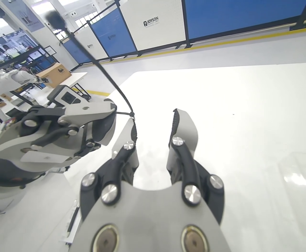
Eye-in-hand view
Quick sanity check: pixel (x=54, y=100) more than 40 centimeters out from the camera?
no
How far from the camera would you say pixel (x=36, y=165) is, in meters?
0.129
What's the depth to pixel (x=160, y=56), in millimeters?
2374
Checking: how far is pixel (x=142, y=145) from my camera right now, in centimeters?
30.2
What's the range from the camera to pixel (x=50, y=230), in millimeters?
852
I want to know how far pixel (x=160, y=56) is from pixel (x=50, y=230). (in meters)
2.908
